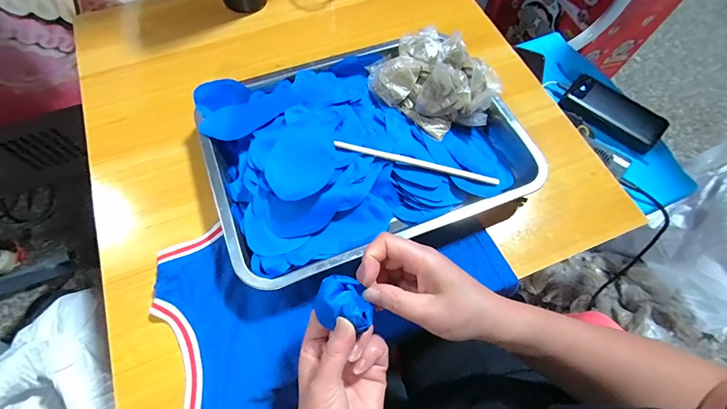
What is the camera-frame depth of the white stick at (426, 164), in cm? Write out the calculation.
Opposite edges: (333, 142), (500, 183)
True size across the line of sight ≈ 19.1 cm
Size in pixels = √((500 − 333)² + (183 − 142)²) = 172 px
Focal length ≈ 350 px
Distance from the camera = focal length × true size ÷ size in pixels = 350 × 19.1 ÷ 172 = 38.9 cm
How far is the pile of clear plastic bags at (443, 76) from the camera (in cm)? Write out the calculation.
Opposite edges: (400, 38), (484, 125)
True size across the line of sight ≈ 14.7 cm
Size in pixels = √((484 − 400)² + (125 − 38)²) = 121 px
Distance from the camera = focal length × true size ÷ size in pixels = 350 × 14.7 ÷ 121 = 42.5 cm
